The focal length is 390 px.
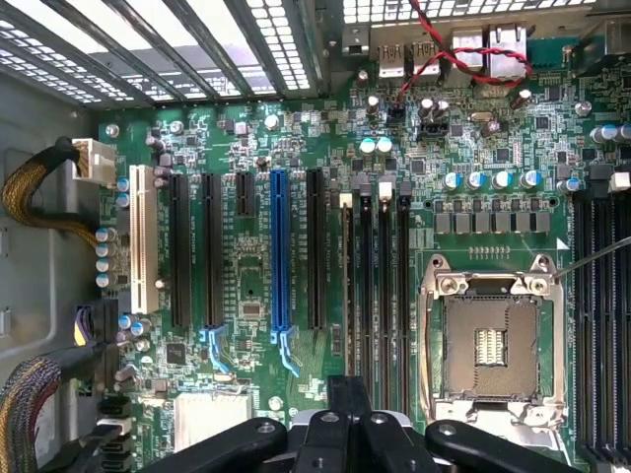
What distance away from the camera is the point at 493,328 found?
21.3 centimetres

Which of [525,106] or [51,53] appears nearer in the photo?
[51,53]

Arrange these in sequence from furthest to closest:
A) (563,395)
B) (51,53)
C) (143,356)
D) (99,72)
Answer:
(143,356) > (563,395) > (99,72) > (51,53)

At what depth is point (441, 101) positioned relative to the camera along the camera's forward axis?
0.206 meters

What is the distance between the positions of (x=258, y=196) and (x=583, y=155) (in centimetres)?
18.1

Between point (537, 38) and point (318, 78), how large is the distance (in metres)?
0.115

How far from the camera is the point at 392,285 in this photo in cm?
21.9

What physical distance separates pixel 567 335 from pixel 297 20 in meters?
0.208

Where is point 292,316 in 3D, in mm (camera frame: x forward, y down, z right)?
(228, 44, -13)

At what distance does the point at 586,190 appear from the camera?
0.197 metres

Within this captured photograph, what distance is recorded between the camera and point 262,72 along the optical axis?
19.4 centimetres

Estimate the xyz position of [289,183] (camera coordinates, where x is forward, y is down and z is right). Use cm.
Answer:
(22.6, -3.3, -1.5)

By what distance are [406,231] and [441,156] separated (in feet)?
0.154

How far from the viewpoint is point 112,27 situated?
0.494 ft

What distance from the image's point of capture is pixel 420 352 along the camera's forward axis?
0.218m

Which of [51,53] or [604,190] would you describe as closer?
[51,53]

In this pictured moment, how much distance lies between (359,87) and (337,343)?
148 millimetres

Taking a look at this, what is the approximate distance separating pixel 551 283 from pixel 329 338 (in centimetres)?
12.6

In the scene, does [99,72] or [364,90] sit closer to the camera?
[99,72]

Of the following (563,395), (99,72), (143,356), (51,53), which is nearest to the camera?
(51,53)

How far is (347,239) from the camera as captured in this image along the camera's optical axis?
0.712 feet

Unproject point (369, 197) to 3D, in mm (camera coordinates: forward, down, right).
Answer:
(205, -23, 29)

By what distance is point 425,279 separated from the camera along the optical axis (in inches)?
8.57
